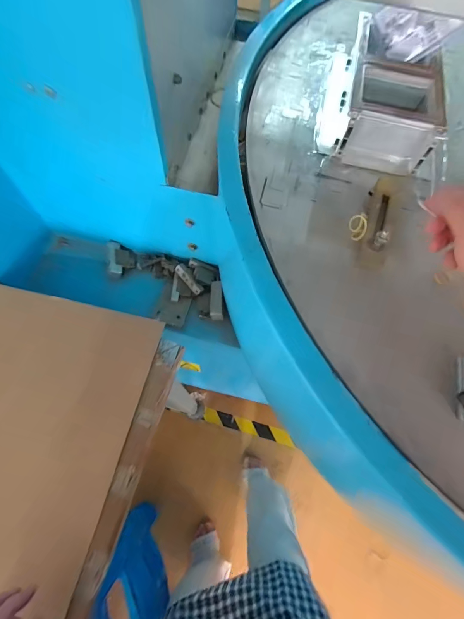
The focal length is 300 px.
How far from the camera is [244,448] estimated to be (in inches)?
43.71

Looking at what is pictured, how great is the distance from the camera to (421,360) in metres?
0.319

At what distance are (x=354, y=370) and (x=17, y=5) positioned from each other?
599 mm

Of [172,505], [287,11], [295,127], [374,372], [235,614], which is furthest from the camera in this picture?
[172,505]

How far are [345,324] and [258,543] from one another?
0.719 metres

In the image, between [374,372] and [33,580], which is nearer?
[374,372]

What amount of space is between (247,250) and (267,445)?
37.78 inches

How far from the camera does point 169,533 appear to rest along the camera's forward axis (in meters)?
1.129

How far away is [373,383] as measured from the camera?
1.029ft

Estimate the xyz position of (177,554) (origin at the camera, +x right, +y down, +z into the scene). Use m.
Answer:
(-0.203, 0.914, 1.129)

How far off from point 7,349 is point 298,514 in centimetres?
100.6

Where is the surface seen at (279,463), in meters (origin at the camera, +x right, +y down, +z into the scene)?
(0.167, 0.548, 1.078)

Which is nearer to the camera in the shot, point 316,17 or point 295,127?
point 295,127

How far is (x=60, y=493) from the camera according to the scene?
572 mm

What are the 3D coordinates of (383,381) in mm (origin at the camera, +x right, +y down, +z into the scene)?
(157, 75, 314)

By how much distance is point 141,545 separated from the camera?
805mm

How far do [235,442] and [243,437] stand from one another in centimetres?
3.4

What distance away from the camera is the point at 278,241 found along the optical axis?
367 mm

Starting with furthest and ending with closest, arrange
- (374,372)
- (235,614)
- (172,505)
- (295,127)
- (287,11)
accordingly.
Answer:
(172,505) → (287,11) → (235,614) → (295,127) → (374,372)

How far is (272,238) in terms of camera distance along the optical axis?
1.203 feet

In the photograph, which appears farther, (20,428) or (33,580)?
(33,580)

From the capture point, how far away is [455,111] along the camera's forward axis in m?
0.479

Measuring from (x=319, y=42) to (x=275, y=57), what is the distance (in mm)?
97
